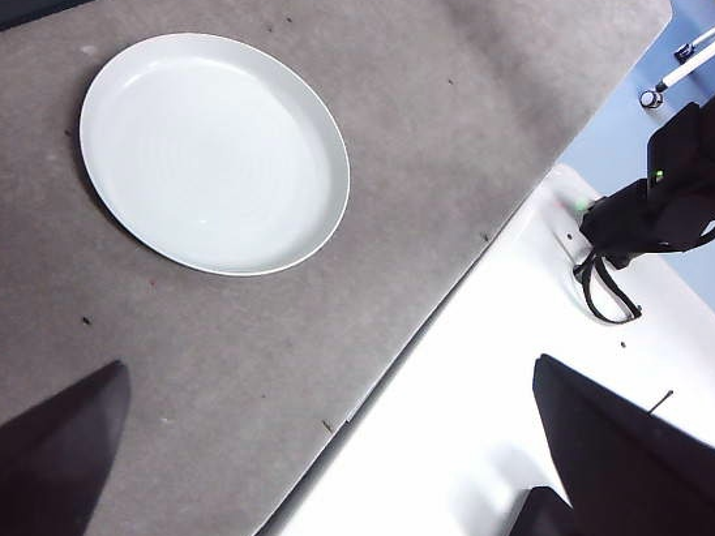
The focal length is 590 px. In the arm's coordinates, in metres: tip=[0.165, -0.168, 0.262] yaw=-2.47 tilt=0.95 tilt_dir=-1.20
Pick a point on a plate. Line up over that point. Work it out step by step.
Plate: pixel (213, 151)
Spot straight below the gripper: (160, 502)
Error right in the image ≈ 0.001 m
Error up in the image ≈ 0.224 m
Image right, in the arm's axes = (cos(yaw), sin(yaw)) = (cos(-2.47), sin(-2.47)) = (-0.783, -0.622)
Image up, in the arm's axes = (-sin(yaw), cos(yaw)) = (0.622, -0.783)
Move = error right * image right + error up * image up = 0.001 * (-0.783, -0.622) + 0.224 * (0.622, -0.783) = (0.139, -0.176) m
Target = tip + move = (0.165, -0.168) + (0.139, -0.176) = (0.304, -0.344) m
Length of the move = sqrt(0.139^2 + (-0.176)^2) = 0.224 m
Lined up to begin with (within 0.02 m)? 0.224 >= 0.02, so no
